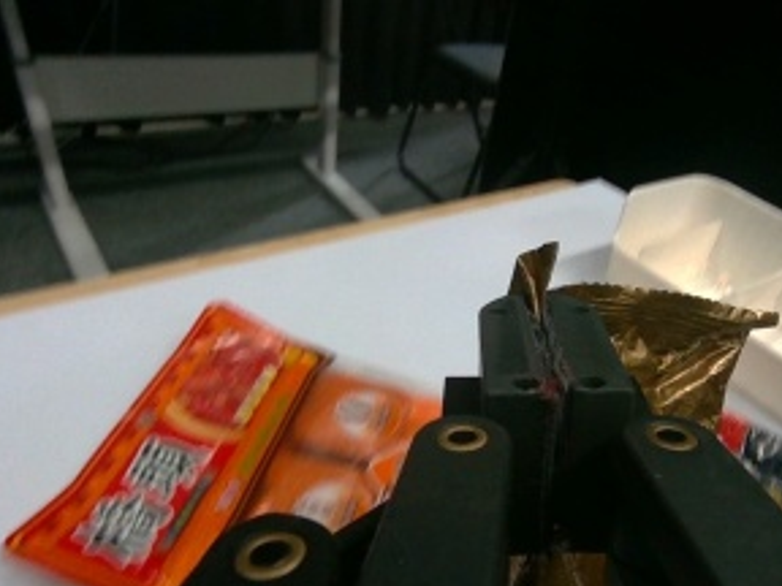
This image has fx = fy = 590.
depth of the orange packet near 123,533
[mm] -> 272
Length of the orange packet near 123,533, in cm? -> 17.6
